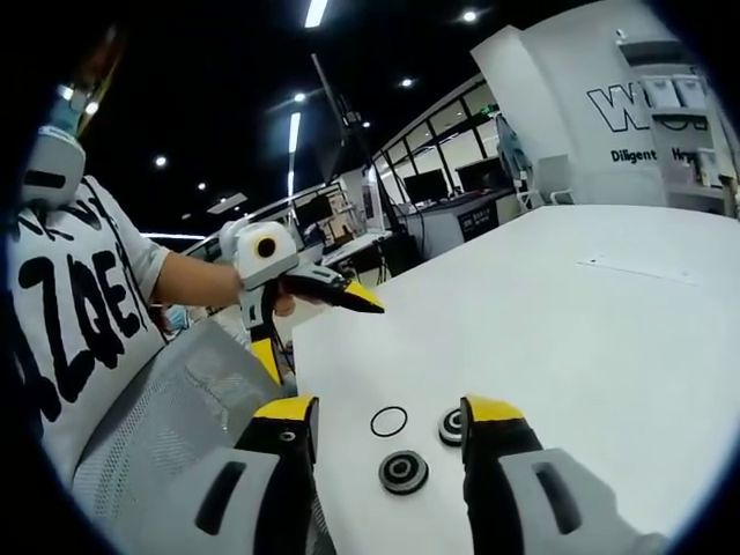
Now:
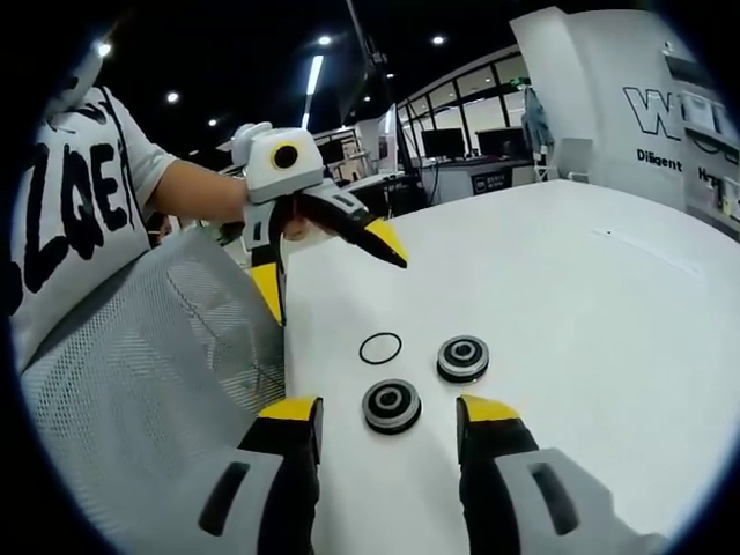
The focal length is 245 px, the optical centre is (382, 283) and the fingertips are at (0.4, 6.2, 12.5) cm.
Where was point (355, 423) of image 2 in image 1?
[374, 488]
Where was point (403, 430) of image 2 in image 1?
[414, 490]
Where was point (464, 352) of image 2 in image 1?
[460, 421]
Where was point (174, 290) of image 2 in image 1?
[193, 382]
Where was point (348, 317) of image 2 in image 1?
[354, 391]
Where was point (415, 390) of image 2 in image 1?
[422, 459]
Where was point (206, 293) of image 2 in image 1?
[221, 377]
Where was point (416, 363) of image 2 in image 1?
[422, 433]
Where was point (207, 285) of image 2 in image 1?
[220, 369]
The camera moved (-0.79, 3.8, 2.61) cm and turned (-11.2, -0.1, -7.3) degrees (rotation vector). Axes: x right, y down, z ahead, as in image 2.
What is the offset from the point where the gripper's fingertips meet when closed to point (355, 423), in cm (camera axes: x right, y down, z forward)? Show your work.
Match in image 1: (374, 488)
Lens distortion: too large to triangulate
Depth ≈ 16.9 cm
Right of the camera ≈ -2.1 cm
Down from the camera ≈ 11.0 cm
Offset = (right, down, depth) − fingertips = (-2.1, 11.0, 16.9) − (0.4, 6.2, 12.5) = (-2.5, 4.8, 4.4) cm
Would closing now pinch that exact spot? no
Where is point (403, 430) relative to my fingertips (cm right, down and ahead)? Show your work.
Match in image 1: (414, 490)
Lens distortion: too large to triangulate
Depth ≈ 15.3 cm
Right of the camera ≈ 1.5 cm
Down from the camera ≈ 10.5 cm
Offset = (right, down, depth) − fingertips = (1.5, 10.5, 15.3) − (0.4, 6.2, 12.5) = (1.1, 4.3, 2.8) cm
Would closing now pinch that exact spot? no
